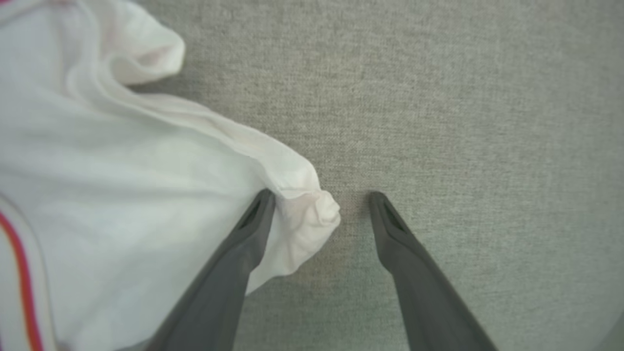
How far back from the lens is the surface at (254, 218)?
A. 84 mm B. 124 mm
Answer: A
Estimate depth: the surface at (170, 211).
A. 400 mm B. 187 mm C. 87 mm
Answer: C
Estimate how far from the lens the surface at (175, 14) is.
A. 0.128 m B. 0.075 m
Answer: B
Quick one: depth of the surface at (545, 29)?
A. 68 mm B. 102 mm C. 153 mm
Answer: B
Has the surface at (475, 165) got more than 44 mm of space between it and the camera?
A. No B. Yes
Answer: B
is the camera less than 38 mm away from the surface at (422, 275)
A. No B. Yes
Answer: A
